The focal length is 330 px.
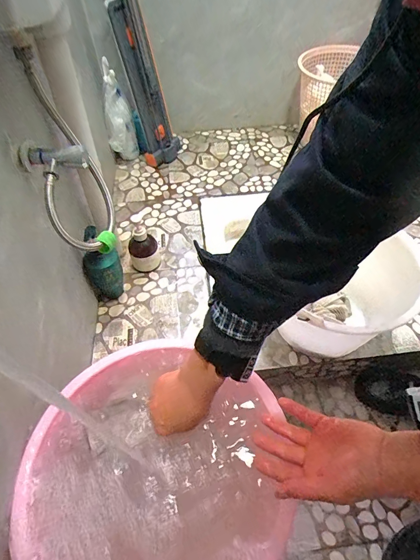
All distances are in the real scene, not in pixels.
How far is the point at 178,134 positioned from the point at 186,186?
0.872 ft

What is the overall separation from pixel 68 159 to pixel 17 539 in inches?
18.80

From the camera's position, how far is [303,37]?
1.071 metres

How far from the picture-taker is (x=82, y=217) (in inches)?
28.79

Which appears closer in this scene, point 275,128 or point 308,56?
point 308,56

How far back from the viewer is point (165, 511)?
37.5cm

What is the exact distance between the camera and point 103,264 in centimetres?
69.8

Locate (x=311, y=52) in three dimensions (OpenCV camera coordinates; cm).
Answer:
(31.9, -71.9, 104.5)

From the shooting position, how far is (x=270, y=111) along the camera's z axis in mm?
1221

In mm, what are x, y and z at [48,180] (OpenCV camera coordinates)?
(-229, -142, 470)

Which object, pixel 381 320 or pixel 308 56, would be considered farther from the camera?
pixel 308 56

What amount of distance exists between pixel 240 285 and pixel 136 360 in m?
0.244

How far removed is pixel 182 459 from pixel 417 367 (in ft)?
1.842

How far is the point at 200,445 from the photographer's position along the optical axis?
16.44 inches

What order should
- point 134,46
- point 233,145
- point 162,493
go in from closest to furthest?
point 162,493 < point 134,46 < point 233,145

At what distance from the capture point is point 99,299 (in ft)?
2.584

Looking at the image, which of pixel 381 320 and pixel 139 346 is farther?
pixel 381 320

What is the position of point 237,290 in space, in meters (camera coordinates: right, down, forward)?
(0.028, 0.011, 0.335)

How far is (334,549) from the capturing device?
0.578m

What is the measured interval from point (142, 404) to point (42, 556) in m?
0.183

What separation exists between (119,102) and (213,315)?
0.914 meters

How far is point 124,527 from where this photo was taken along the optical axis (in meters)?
0.366

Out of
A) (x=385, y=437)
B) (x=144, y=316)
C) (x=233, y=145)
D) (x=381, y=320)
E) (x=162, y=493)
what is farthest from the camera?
(x=233, y=145)
